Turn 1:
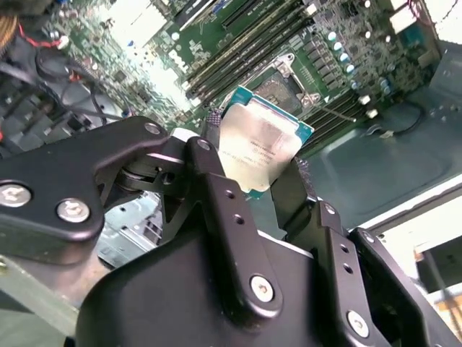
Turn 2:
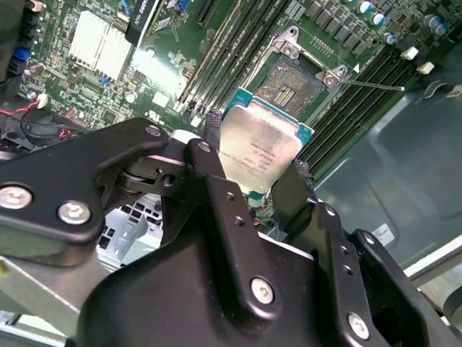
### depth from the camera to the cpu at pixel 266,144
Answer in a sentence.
Seen from the camera, the cpu at pixel 266,144 lies at a depth of 14.3 centimetres.

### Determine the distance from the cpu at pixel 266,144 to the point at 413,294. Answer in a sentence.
Measured in 3D, the distance from the cpu at pixel 266,144 to the point at 413,294 is 8.4 centimetres.

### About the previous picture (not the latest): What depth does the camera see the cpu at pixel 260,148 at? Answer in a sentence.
Measured from the camera, the cpu at pixel 260,148 is 14.5 centimetres away.

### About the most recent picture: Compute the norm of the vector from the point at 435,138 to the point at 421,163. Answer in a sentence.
Taking depth into account, the point at 435,138 and the point at 421,163 are 2.2 centimetres apart.

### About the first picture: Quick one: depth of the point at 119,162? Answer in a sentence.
The image puts the point at 119,162 at a depth of 8.6 centimetres.

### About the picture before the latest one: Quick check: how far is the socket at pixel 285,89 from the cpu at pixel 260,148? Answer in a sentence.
The direct distance between the socket at pixel 285,89 and the cpu at pixel 260,148 works out to 20.2 centimetres.

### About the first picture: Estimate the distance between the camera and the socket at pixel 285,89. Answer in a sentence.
The depth of the socket at pixel 285,89 is 32.4 centimetres.

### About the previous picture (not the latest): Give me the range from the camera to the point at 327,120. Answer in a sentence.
From the lens, the point at 327,120 is about 34.4 centimetres away.

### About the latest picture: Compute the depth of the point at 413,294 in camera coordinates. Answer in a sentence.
From the look of it, the point at 413,294 is 9.1 centimetres from the camera.

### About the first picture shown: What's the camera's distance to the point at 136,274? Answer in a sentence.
The z-distance from the camera to the point at 136,274 is 5.9 centimetres.

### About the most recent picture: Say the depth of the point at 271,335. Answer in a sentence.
The image puts the point at 271,335 at a depth of 6.1 centimetres.

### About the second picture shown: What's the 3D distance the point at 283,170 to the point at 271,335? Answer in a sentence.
The distance separating the point at 283,170 and the point at 271,335 is roughly 9.9 centimetres.

